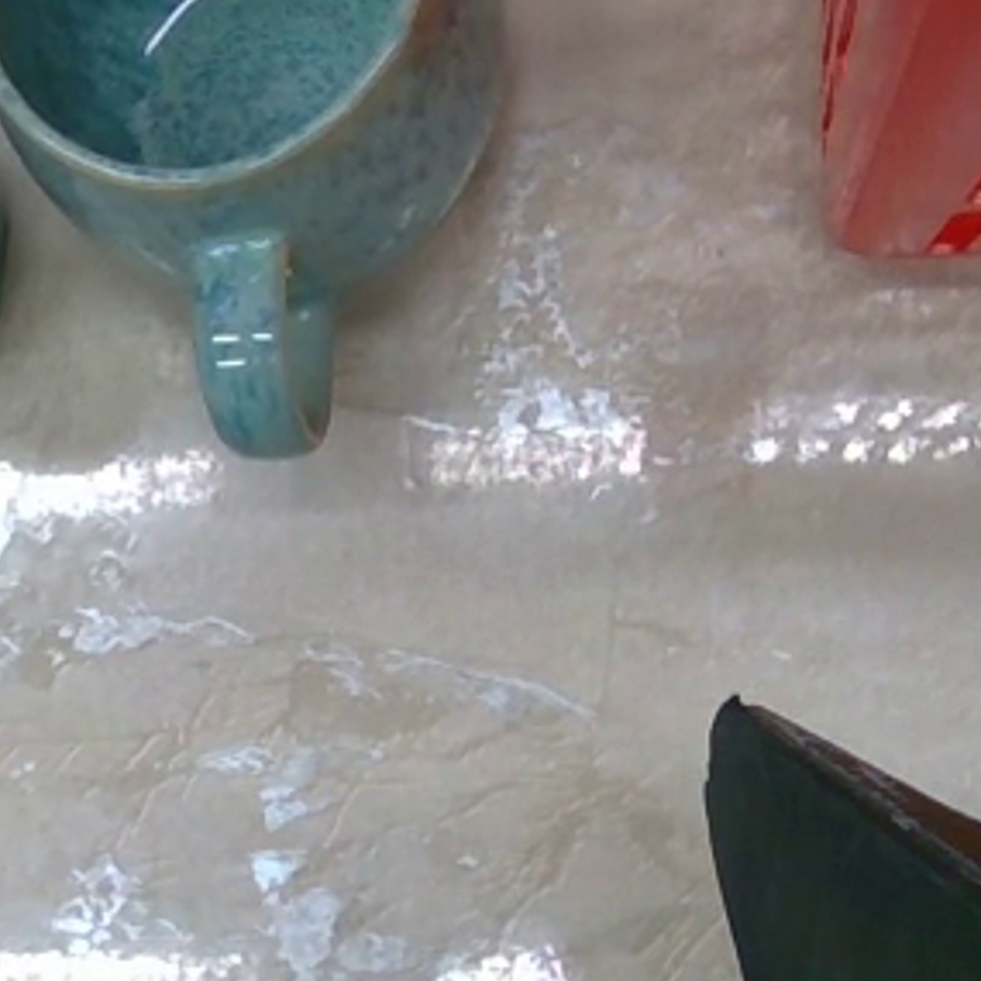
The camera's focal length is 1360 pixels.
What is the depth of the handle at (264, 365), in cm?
25.7
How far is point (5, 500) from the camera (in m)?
0.341
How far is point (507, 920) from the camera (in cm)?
31.1
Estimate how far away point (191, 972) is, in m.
0.326
